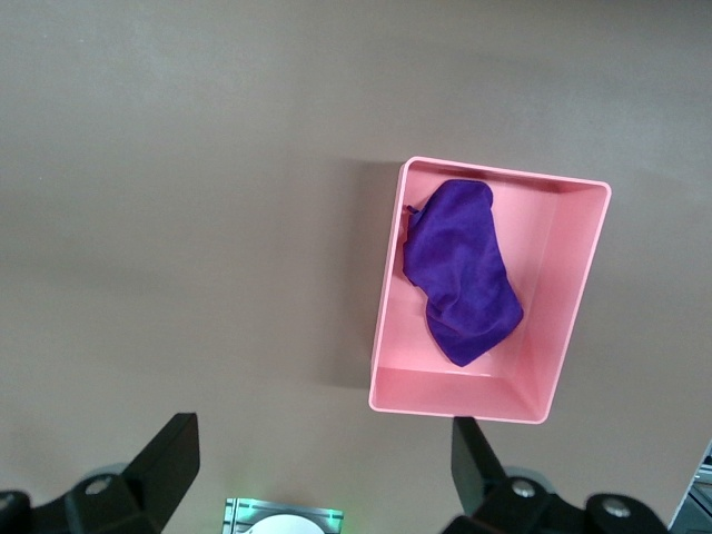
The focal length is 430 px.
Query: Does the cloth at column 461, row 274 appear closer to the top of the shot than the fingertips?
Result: Yes.
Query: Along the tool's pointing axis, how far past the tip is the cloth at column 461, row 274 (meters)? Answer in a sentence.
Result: Looking down the gripper's axis, the fingertips are behind the cloth by 0.421m.
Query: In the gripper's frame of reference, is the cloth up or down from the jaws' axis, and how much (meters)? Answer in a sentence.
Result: Measured in the wrist cam image, the cloth's vertical distance from the end effector's aim line is 0.003m up.
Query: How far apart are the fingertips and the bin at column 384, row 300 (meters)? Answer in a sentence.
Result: The Euclidean distance from the gripper fingertips to the bin is 0.374m.
